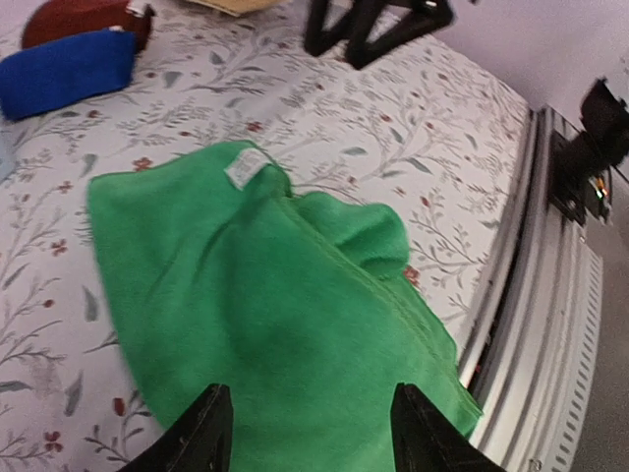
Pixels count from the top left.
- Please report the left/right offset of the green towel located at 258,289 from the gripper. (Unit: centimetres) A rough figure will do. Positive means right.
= -3
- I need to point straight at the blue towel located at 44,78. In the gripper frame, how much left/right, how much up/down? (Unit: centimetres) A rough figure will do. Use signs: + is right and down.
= -25, -12
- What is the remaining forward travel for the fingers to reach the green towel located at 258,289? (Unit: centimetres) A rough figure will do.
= 9
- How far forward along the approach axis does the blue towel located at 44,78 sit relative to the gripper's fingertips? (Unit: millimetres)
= 193
